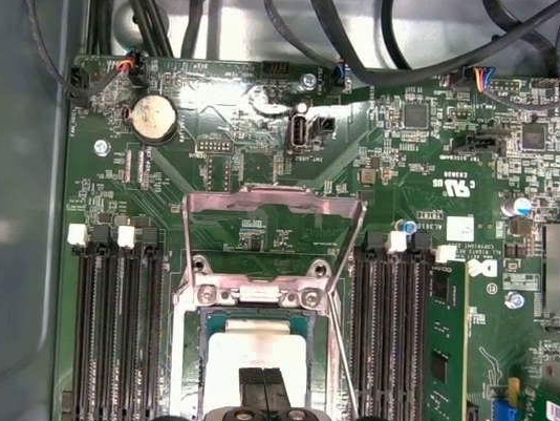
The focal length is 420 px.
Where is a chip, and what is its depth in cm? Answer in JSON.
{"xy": [414, 111], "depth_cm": 19.6}
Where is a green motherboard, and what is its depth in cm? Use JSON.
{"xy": [286, 183], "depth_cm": 19.3}
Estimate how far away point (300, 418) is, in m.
0.11
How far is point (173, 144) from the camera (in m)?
0.19
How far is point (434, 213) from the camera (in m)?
0.20
